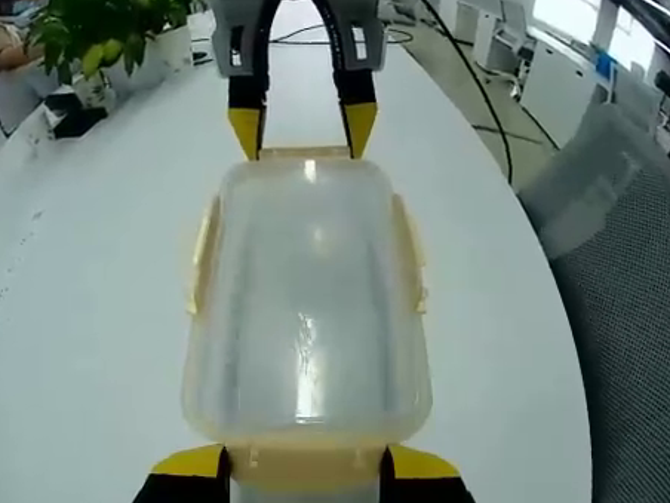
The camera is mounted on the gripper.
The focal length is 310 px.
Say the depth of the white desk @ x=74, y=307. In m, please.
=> Roughly 0.205 m from the viewpoint.
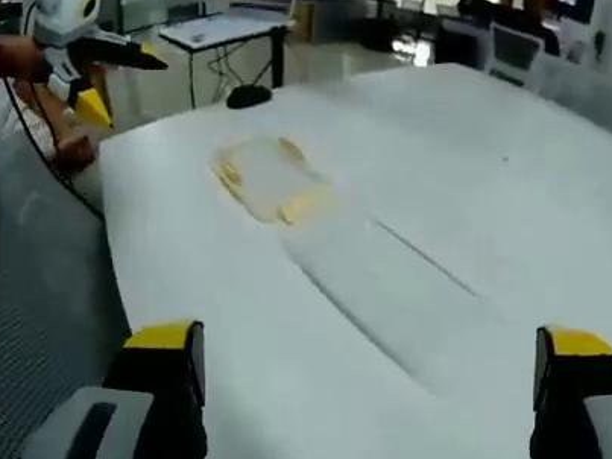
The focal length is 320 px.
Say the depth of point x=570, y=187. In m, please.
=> Roughly 0.402 m from the viewpoint.
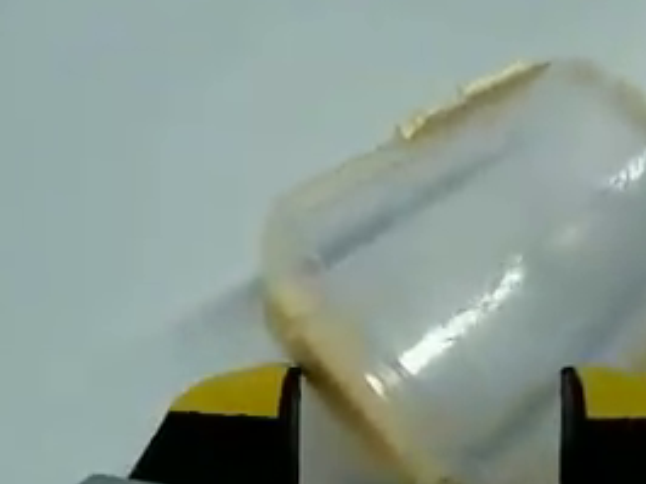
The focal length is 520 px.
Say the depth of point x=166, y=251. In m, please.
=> Roughly 0.199 m from the viewpoint.
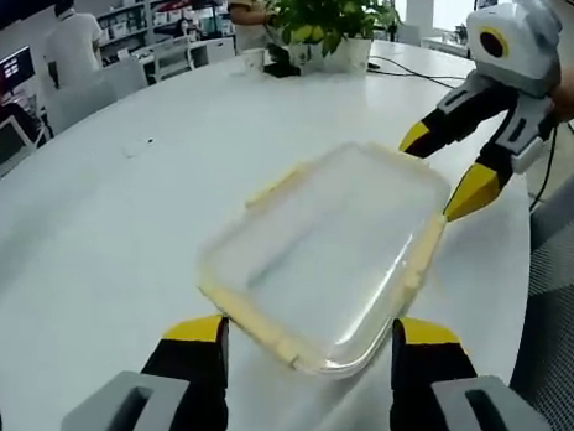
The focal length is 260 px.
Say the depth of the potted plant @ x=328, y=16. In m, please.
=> Roughly 0.549 m from the viewpoint.
